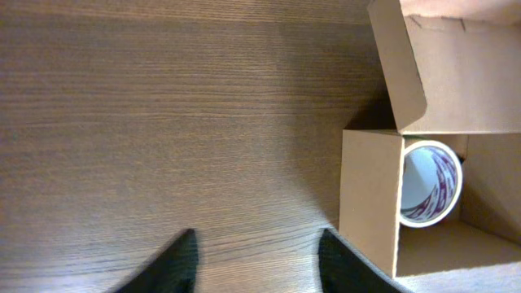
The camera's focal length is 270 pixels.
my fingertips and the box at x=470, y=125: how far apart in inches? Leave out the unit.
9.7
